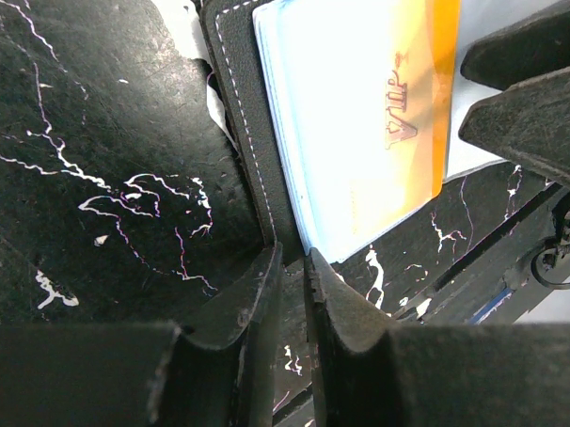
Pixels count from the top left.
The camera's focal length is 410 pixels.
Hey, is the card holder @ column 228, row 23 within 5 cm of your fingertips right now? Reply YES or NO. NO
